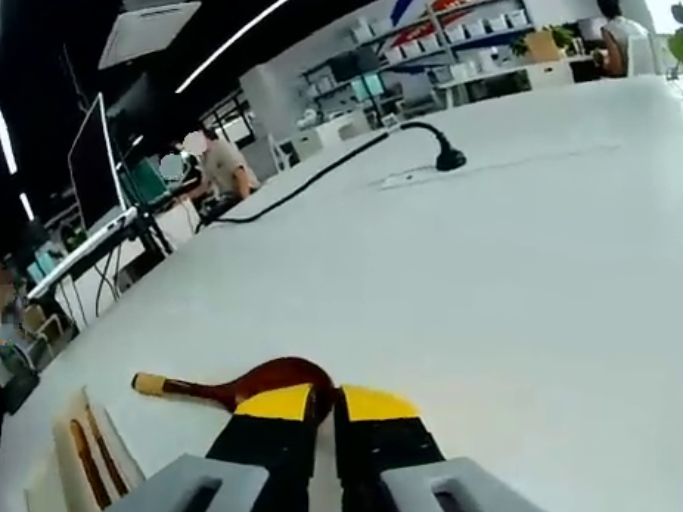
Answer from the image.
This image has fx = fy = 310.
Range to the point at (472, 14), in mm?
3095 millimeters.
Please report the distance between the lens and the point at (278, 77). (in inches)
188.0 inches.
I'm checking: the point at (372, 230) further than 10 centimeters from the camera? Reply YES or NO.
YES.
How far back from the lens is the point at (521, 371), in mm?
103 millimeters.
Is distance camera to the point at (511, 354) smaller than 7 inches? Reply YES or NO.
YES.
